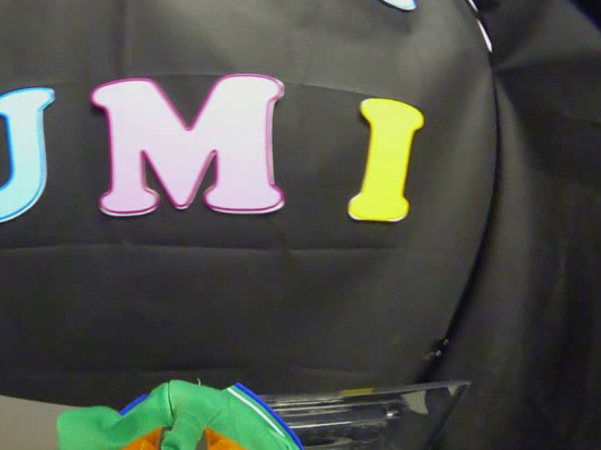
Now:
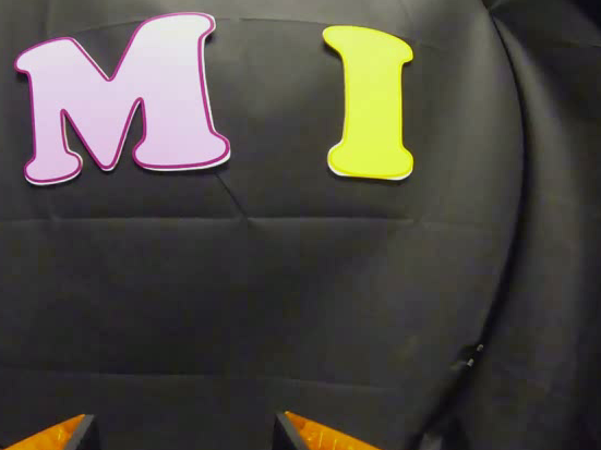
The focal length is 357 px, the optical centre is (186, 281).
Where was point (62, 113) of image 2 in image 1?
[142, 154]
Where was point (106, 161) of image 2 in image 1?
[180, 201]
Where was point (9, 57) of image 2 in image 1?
[82, 86]
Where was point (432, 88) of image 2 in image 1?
[432, 148]
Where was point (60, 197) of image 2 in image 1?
[131, 227]
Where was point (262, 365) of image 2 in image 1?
[284, 359]
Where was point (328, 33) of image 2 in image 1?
[365, 105]
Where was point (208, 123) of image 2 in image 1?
[269, 177]
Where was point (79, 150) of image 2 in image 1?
[156, 189]
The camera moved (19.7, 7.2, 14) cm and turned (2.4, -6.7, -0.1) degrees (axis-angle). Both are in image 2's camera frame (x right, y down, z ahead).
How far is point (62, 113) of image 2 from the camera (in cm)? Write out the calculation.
Same point in image 1: (142, 154)
Lens distortion: too large to triangulate
Estimated depth ≈ 51.6 cm
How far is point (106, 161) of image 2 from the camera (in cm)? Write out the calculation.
Same point in image 1: (180, 201)
Lens distortion: too large to triangulate
Estimated depth ≈ 54.5 cm
